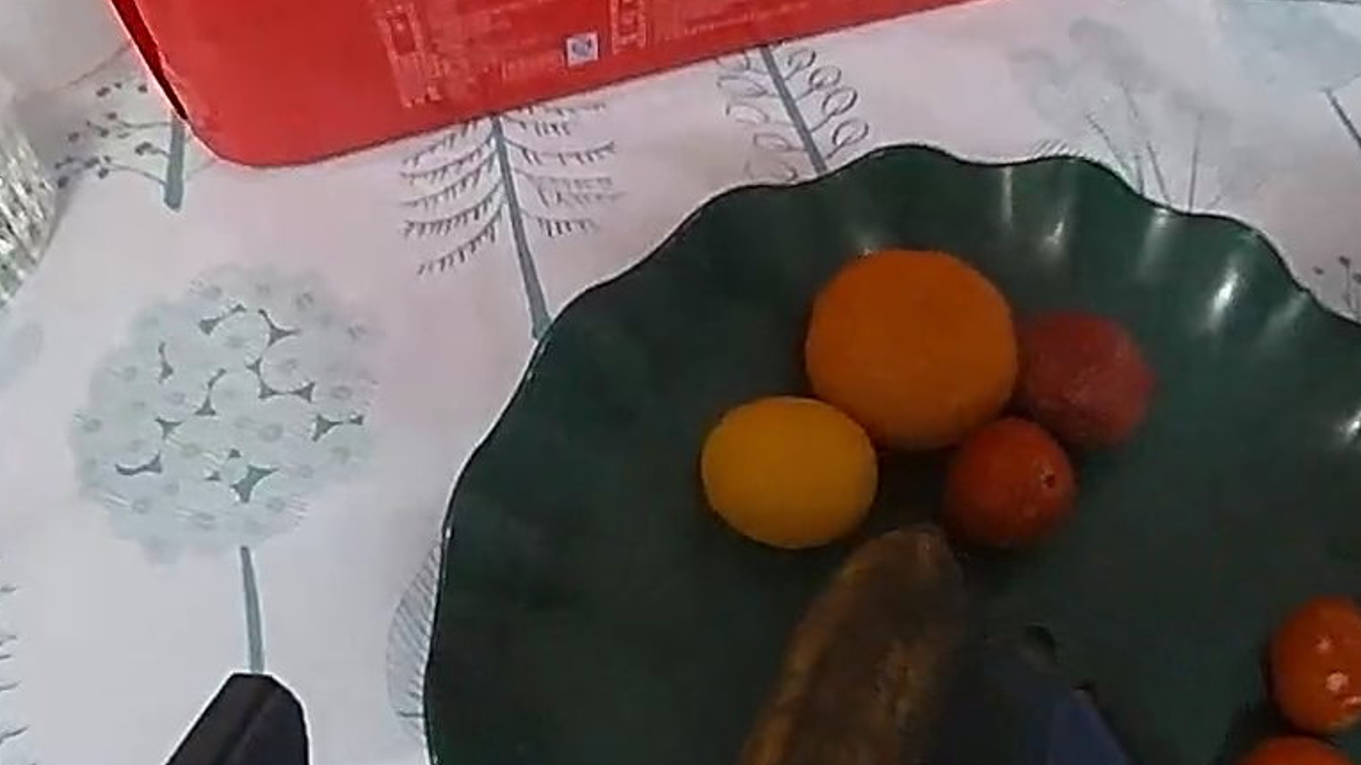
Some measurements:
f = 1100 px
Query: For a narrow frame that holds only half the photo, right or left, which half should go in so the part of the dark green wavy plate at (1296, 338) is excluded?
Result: left
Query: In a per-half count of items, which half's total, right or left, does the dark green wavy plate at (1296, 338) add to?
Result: right
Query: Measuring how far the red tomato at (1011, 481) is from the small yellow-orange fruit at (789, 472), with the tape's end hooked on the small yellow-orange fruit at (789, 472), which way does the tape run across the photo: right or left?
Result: right
